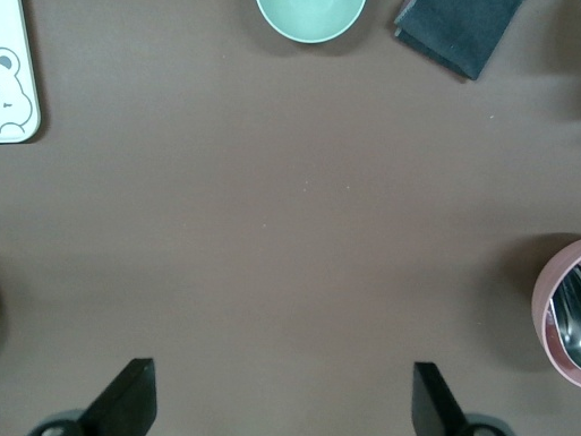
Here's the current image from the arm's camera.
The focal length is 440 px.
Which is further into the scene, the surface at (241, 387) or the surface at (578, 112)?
The surface at (241, 387) sits farther back.
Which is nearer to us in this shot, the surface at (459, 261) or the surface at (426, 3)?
I'd say the surface at (426, 3).
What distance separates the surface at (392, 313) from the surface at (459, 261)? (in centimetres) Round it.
Approximately 11 cm.
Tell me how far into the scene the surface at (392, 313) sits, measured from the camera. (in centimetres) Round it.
59 cm, roughly.
